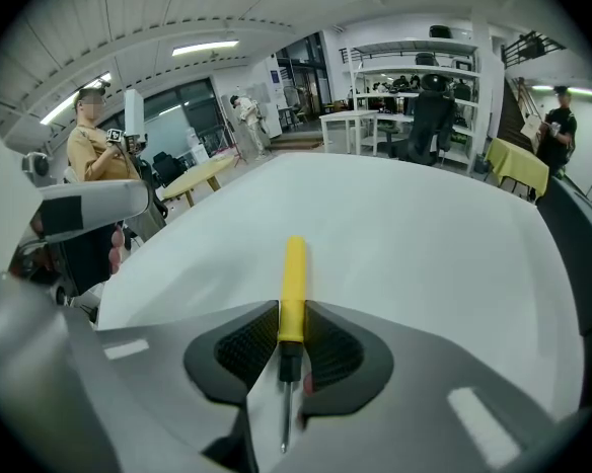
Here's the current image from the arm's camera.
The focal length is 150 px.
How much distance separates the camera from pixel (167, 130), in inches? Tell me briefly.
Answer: Along the camera's viewing axis, pixel (167, 130) is 100.4 in out.
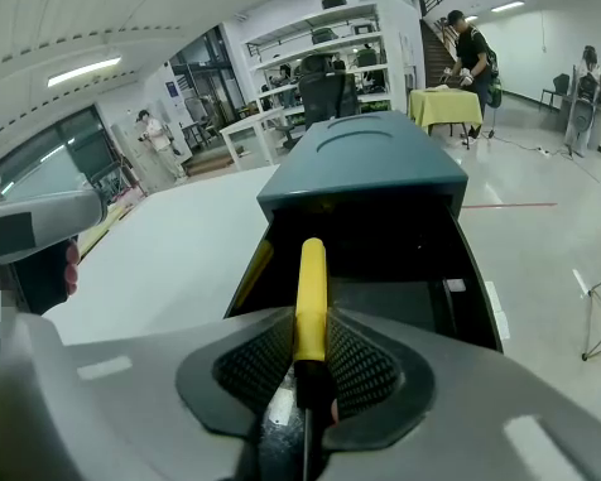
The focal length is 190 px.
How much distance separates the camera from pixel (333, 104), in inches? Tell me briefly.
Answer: Along the camera's viewing axis, pixel (333, 104) is 52.6 in out.
